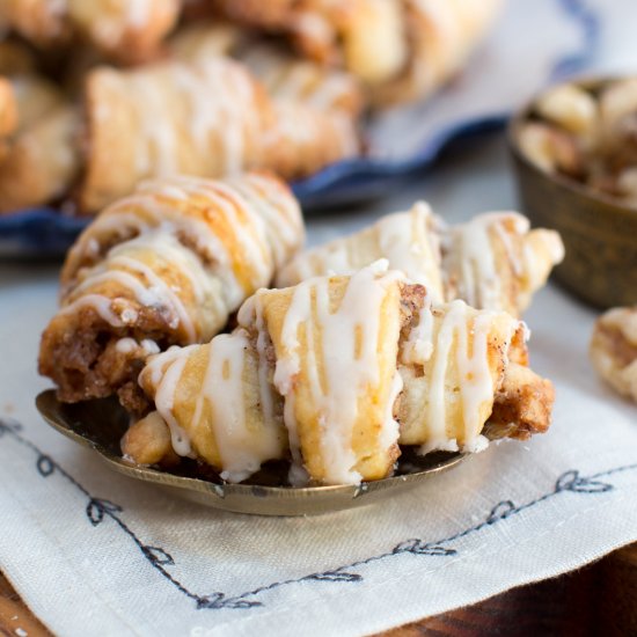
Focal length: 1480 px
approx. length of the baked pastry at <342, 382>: 2.8 inches.
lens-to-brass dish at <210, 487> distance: 10.4 inches.
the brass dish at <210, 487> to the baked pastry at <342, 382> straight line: 1.2 inches.
